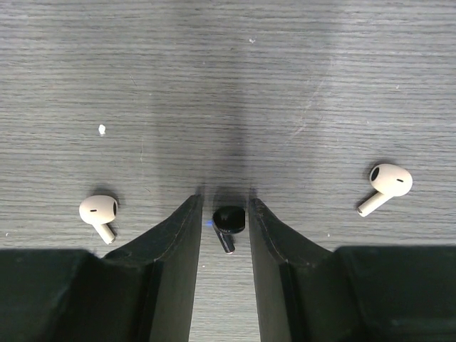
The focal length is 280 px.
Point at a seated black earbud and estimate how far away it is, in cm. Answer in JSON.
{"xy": [229, 219], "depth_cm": 14.8}
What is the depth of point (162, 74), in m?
0.12
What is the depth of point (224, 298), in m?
0.18
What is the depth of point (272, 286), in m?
0.07
